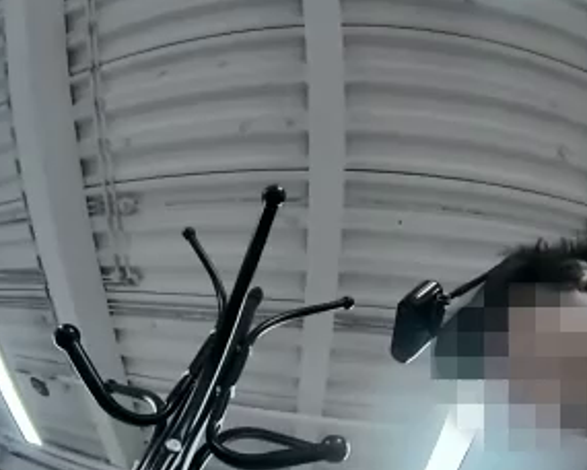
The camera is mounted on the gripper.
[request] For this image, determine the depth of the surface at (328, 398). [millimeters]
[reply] ~2000 millimeters
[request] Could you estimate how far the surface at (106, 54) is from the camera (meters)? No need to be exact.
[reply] ~1.69 meters
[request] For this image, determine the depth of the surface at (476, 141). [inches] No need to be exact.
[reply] ~65 inches
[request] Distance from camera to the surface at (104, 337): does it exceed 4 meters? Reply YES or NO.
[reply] NO
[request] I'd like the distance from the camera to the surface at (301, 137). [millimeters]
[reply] ~1725 millimeters
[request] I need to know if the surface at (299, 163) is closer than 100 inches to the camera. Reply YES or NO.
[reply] YES
